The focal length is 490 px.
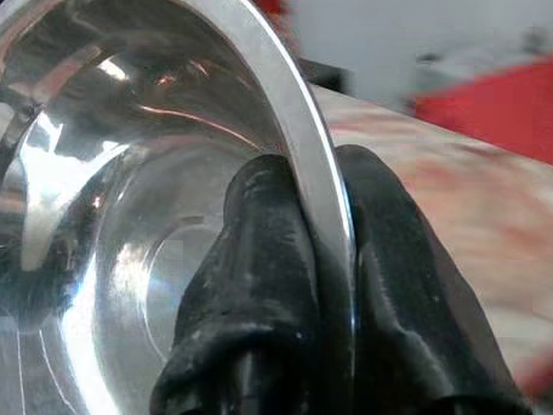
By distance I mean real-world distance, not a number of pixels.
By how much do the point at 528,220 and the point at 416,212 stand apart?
0.317 metres

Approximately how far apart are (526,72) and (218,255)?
95.0 cm

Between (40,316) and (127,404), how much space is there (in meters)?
0.039

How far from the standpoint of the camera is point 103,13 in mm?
112

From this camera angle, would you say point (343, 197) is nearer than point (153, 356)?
Yes

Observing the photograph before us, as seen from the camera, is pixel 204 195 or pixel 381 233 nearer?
pixel 381 233

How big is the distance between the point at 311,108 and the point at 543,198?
355 mm

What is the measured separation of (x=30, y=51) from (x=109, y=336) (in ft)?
0.264

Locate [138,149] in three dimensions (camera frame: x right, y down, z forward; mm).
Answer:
(-39, -16, 142)

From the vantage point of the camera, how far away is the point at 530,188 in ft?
1.235

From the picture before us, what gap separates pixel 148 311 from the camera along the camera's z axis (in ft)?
0.459

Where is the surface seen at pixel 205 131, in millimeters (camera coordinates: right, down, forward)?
(-18, -19, 129)

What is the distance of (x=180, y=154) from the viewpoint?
0.135 m

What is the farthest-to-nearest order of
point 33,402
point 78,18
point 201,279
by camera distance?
point 33,402, point 78,18, point 201,279

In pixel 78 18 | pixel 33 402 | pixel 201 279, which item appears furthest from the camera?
pixel 33 402

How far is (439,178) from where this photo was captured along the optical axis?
0.415 metres

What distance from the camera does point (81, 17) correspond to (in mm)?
116

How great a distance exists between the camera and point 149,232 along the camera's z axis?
0.466 feet

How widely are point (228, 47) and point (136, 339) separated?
0.093 metres

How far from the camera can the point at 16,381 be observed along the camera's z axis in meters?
0.146

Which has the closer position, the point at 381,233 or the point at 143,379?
the point at 381,233

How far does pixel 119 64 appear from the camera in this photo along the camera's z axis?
0.128 m

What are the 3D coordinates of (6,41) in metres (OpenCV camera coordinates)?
(-0.066, -0.040, 0.125)
